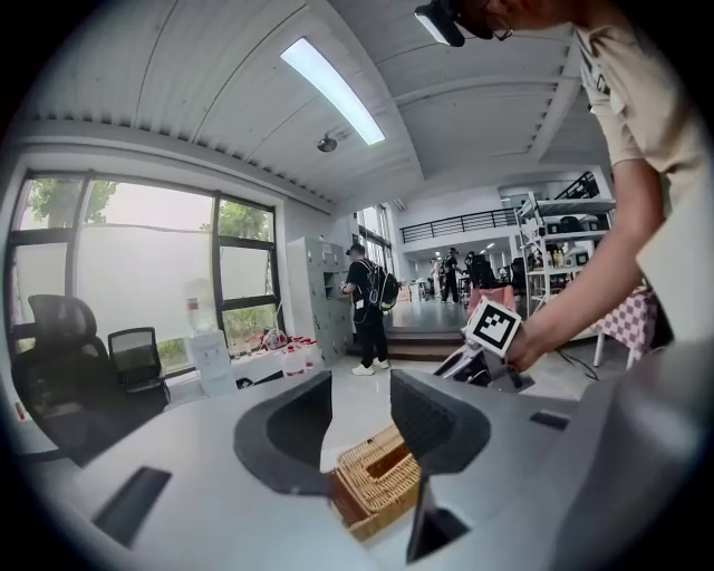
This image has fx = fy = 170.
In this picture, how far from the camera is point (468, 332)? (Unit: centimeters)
That's 22.4 centimeters.
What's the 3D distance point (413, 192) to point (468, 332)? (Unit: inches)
Just about 121.9 inches.
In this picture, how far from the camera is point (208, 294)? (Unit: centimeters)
I'd say 126.3 centimeters.
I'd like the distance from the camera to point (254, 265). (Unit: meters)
Roughly 2.306 meters from the viewpoint.
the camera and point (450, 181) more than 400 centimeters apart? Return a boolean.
False
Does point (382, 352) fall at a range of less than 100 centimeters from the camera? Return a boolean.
False
